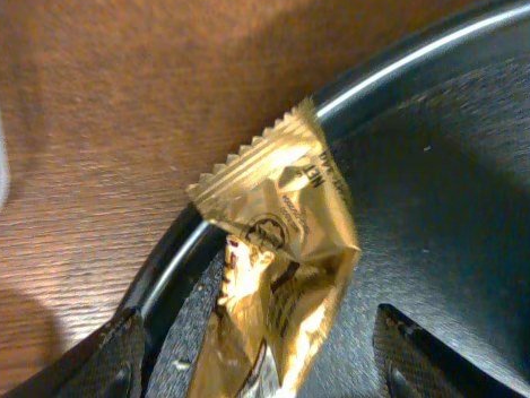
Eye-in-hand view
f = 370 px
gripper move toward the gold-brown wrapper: Right 0.00 metres, then up 0.04 metres, then back 0.00 metres
